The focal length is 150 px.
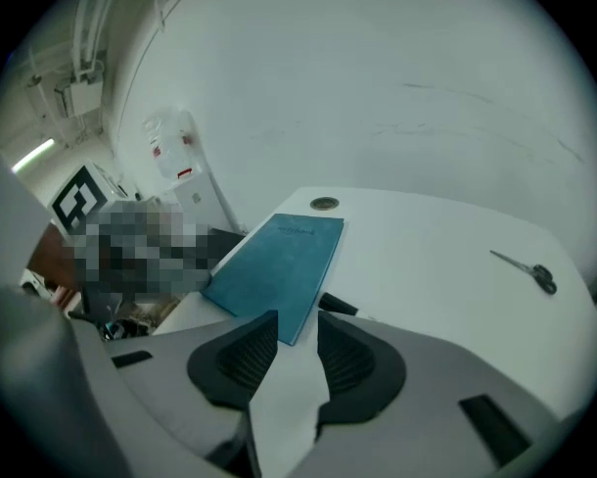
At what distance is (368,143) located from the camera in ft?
1.491

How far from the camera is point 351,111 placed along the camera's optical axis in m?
0.408

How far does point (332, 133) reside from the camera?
48.6cm

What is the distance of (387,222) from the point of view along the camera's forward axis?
25.0 centimetres

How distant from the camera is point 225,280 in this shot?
194 mm

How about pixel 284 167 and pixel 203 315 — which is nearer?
pixel 203 315

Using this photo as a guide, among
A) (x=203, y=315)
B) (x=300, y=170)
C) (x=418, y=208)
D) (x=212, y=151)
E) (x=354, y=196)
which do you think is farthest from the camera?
(x=212, y=151)

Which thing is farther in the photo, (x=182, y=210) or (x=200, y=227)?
(x=200, y=227)

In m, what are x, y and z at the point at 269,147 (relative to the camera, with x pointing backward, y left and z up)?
(-0.625, 0.134, 0.431)

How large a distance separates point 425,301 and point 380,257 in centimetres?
8.2

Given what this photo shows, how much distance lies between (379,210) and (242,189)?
0.826 metres

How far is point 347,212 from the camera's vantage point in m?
0.297

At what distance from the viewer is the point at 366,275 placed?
0.176 meters

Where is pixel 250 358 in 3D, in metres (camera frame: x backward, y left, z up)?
(-0.065, 0.026, -0.064)

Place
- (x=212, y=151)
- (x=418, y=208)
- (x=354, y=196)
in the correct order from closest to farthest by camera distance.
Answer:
1. (x=418, y=208)
2. (x=354, y=196)
3. (x=212, y=151)

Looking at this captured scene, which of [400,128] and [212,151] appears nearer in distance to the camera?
[400,128]

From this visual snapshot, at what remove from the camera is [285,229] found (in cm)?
26.7

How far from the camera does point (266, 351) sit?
8.2cm

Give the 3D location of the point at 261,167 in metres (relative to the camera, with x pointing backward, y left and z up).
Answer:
(-0.717, 0.191, 0.371)

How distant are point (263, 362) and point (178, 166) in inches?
45.40

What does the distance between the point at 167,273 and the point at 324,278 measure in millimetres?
176

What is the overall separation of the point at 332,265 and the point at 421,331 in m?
0.130

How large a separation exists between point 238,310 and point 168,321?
11.6 centimetres
